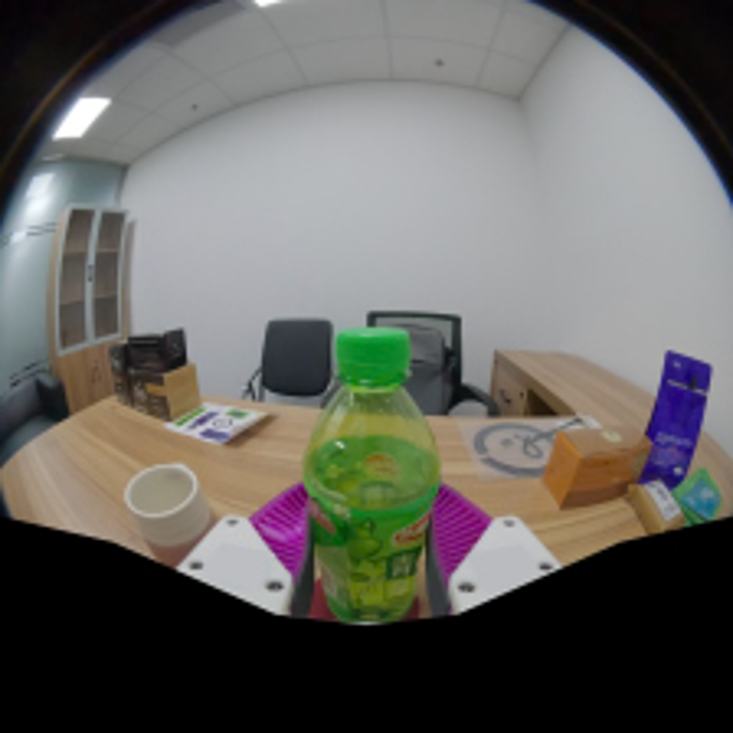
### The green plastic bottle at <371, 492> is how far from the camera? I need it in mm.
Somewhere near 87 mm.

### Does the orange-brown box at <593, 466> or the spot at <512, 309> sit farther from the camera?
The more distant is the spot at <512, 309>.

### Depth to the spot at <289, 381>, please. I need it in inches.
Approximately 53.7 in.

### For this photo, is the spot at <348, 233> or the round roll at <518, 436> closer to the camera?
That's the round roll at <518, 436>.

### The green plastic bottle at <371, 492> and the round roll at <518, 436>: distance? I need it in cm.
I'd say 43.2 cm.

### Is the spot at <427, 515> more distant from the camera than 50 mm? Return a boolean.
true

